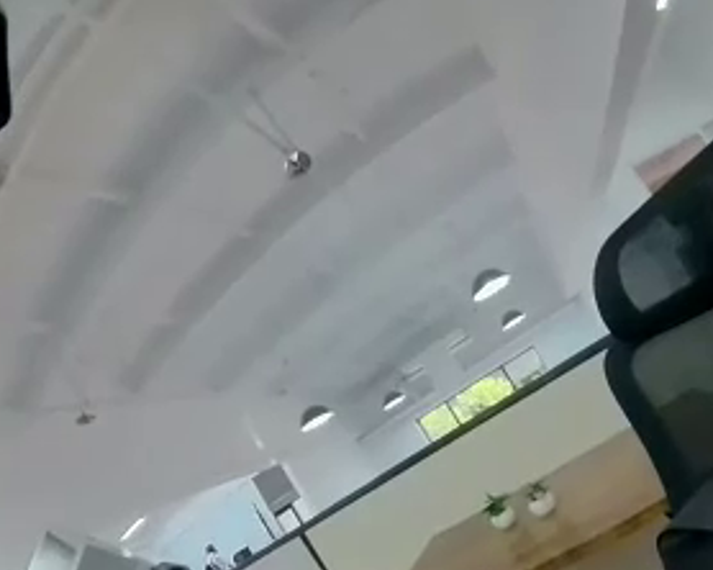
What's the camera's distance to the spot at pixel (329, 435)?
602.7 cm from the camera.
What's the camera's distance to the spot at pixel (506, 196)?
442.7 cm from the camera.
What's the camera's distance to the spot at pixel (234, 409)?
580.7 cm from the camera.
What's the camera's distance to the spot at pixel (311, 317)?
516.1 cm from the camera.
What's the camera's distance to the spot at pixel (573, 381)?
103.0 cm from the camera.
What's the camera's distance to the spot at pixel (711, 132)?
291.5 cm from the camera.
